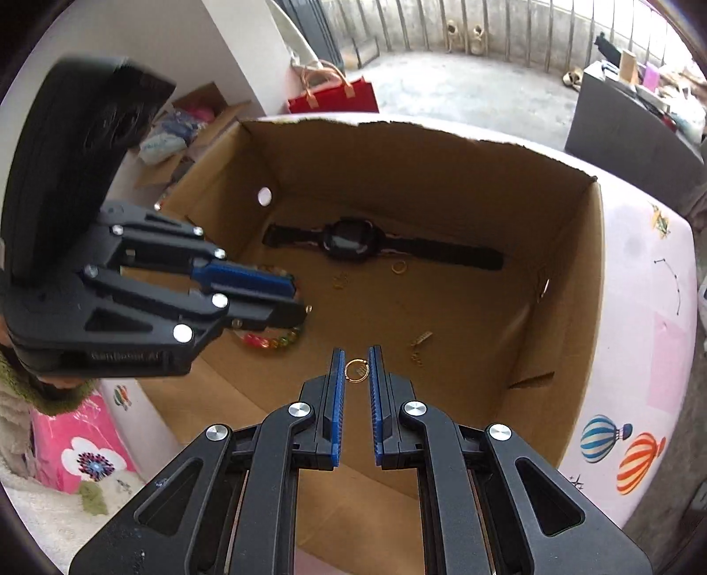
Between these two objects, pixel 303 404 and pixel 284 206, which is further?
pixel 284 206

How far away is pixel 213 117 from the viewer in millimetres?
816

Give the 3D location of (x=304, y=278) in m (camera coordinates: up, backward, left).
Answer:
(0.010, -0.255, 0.055)

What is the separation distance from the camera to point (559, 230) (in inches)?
6.16

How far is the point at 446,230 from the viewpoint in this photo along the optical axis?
227 millimetres

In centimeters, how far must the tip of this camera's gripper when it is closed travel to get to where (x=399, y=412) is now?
4.9

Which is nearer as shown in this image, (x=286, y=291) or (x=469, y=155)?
(x=469, y=155)

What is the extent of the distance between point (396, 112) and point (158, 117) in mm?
1223

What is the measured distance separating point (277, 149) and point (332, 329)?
18.7cm

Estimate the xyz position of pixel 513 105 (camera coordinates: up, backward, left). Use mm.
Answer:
(926, -976, -761)

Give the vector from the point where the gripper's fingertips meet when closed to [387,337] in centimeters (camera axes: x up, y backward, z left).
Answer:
(-0.2, -8.6, -1.9)

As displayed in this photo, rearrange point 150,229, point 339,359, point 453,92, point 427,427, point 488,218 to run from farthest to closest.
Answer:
point 453,92, point 488,218, point 150,229, point 339,359, point 427,427

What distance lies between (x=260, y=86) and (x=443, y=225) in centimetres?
104.3

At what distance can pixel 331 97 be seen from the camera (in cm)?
87.9

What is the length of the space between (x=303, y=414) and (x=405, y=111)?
136.3 cm

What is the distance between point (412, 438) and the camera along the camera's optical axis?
73 millimetres

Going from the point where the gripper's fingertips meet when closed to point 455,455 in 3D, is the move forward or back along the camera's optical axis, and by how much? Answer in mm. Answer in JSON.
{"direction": "back", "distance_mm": 70}

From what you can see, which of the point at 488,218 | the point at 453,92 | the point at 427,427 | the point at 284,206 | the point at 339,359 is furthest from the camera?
the point at 453,92

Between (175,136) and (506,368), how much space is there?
1186 millimetres

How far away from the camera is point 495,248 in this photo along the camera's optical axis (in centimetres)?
21.2

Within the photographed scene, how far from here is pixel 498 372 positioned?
0.594 feet

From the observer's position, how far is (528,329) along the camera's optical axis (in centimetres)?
18.4

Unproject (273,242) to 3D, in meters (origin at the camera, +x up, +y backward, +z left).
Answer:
(0.050, -0.279, 0.096)

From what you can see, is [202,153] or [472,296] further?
[202,153]

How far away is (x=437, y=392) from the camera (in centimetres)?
18.9

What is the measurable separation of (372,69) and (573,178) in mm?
1828

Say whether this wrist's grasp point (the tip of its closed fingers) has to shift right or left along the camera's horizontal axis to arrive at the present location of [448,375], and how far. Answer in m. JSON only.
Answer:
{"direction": "right", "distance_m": 0.064}
